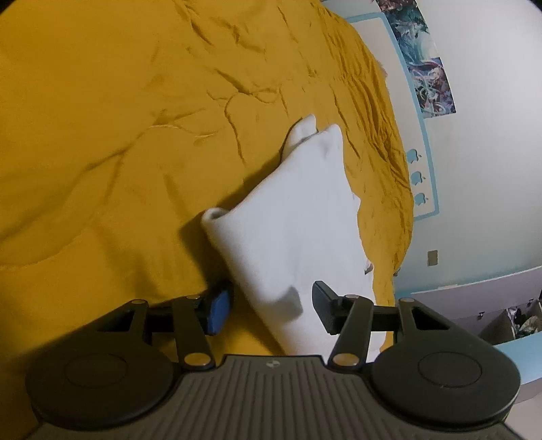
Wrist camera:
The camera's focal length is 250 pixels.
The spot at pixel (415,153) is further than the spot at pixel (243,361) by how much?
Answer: 4.5 ft
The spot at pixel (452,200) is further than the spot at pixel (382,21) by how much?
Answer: 1.2 ft
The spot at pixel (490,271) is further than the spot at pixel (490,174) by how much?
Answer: 0.8 ft
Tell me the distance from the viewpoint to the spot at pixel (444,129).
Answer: 4.3 ft
